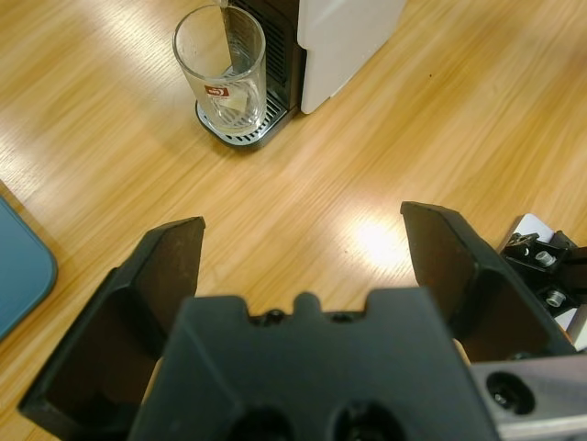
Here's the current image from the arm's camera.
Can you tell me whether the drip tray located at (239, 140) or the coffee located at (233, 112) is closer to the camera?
coffee
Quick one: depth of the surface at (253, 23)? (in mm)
221
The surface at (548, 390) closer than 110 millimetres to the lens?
yes
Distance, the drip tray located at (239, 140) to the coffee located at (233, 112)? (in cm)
4.0
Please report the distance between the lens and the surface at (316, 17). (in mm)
200
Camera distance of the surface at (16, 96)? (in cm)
30.1
